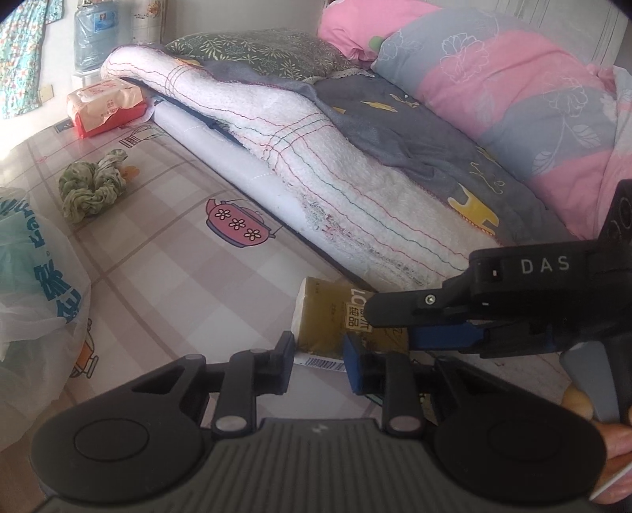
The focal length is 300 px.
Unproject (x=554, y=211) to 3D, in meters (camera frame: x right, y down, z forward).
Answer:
(0.427, -0.106, 0.400)

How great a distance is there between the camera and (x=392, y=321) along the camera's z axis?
148mm

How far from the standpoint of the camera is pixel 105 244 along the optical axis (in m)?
0.206

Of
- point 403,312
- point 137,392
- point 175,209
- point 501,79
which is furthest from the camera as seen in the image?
point 501,79

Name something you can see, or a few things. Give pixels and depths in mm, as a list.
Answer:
- glossy checked floor mat (166, 261): 211 mm
- fluffy white blanket (316, 166): 251 mm

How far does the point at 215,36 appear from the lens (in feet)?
1.255

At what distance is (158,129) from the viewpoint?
13.17 inches

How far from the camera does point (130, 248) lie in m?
0.210

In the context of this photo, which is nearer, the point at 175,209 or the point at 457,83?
the point at 175,209

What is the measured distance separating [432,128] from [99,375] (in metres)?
0.580

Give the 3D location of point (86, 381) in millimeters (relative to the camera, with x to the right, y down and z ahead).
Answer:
(-152, 74, 138)

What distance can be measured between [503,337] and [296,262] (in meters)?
0.162

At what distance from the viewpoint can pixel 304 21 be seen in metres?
1.901

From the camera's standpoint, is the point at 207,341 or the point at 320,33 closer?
the point at 207,341

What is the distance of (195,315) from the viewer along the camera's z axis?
0.190m

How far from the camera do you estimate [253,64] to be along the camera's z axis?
370mm

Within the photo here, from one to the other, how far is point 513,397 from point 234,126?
34.7 centimetres

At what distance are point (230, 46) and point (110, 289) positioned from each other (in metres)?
0.434
